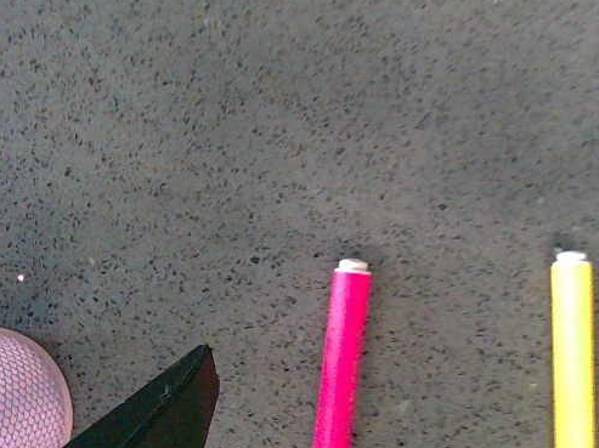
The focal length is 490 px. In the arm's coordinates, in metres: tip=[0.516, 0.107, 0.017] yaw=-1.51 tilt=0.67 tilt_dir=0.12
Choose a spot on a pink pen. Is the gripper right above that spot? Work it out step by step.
Pink pen: at (348, 308)
Spot straight below the gripper: (394, 343)
Error right in the picture ≈ -0.019 m
Error up in the picture ≈ 0.014 m
Picture right, in the arm's axes = (cos(yaw), sin(yaw)) = (cos(-1.51), sin(-1.51)) = (0.061, -0.998)
Picture up, in the arm's axes = (-sin(yaw), cos(yaw)) = (0.998, 0.061)
Move = error right * picture right + error up * picture up = -0.019 * (0.061, -0.998) + 0.014 * (0.998, 0.061) = (0.013, 0.020) m
Goal = tip + move = (0.516, 0.107) + (0.013, 0.020) = (0.529, 0.127) m
Length of the move = sqrt(0.013^2 + 0.020^2) = 0.024 m
Lined up (within 0.02 m)? 0.024 >= 0.02, so no
